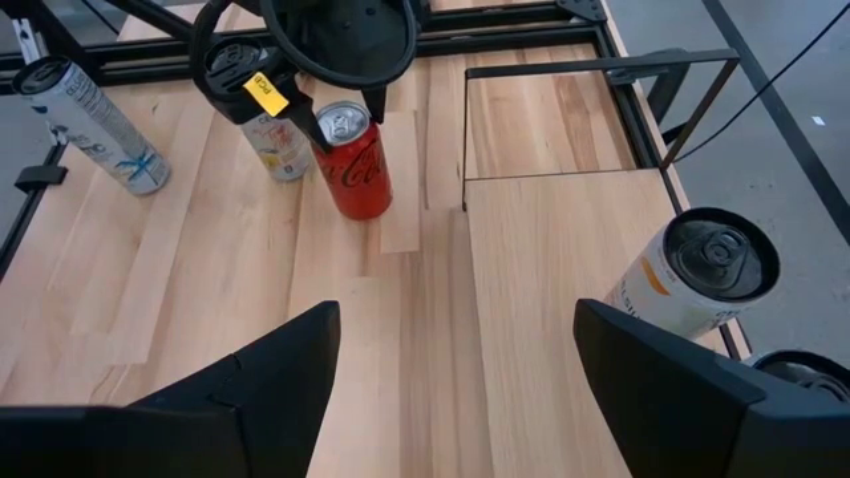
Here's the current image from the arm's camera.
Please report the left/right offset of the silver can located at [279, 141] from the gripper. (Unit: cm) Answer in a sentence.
Centering the tool tip on the silver can located at [279, 141] calls for a sideways translation of 16.3 centimeters to the left.
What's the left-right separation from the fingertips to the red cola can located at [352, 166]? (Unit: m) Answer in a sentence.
Centering the tool tip on the red cola can located at [352, 166] calls for a sideways translation of 0.075 meters to the left.
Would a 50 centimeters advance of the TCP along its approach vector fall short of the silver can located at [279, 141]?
No.
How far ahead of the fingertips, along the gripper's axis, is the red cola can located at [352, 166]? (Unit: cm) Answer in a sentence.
The forward distance from the fingertips along the approach axis to the red cola can located at [352, 166] is 30.2 centimeters.
